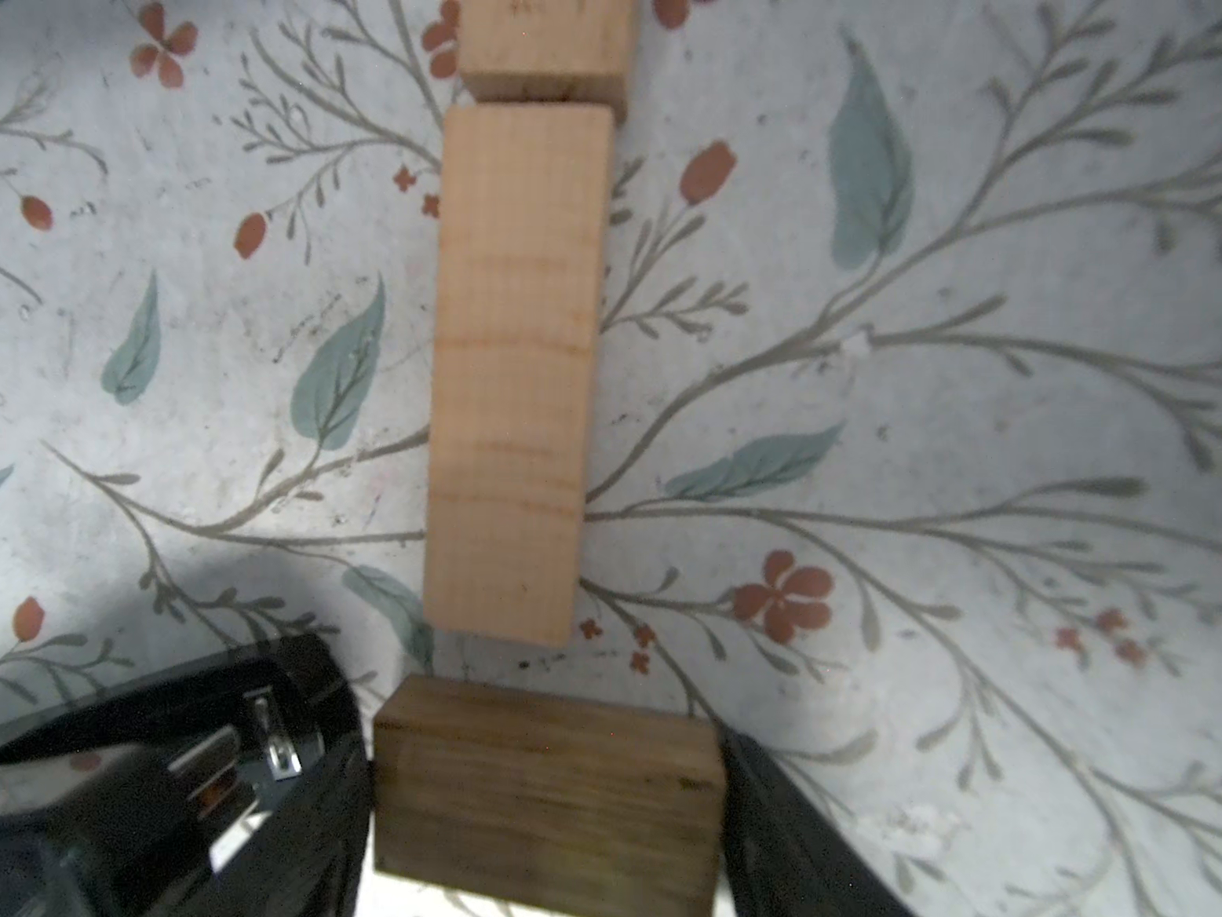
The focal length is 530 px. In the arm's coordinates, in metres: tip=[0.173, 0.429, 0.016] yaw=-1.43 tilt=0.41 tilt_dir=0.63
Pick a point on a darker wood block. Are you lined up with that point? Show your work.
Darker wood block: pixel (545, 805)
Going straight down, the gripper lands at: (554, 763)
Gap right in the image ≈ 0.001 m
Gap up in the image ≈ 0.000 m
Image right, in the arm's axes = (cos(yaw), sin(yaw)) = (cos(-1.43), sin(-1.43)) = (0.140, -0.990)
Image up, in the arm's axes = (-sin(yaw), cos(yaw)) = (0.990, 0.140)
Move = gap right × image right + gap up × image up = 0.001 × (0.140, -0.990) + 0.000 × (0.990, 0.140) = (0.000, -0.001) m
Target = tip + move = (0.173, 0.429) + (0.000, -0.001) = (0.173, 0.428) m
Length of the move = √(0.000² + (-0.001)²) = 0.001 m
Lined up (within 0.02 m)? 0.001 < 0.02, so yes
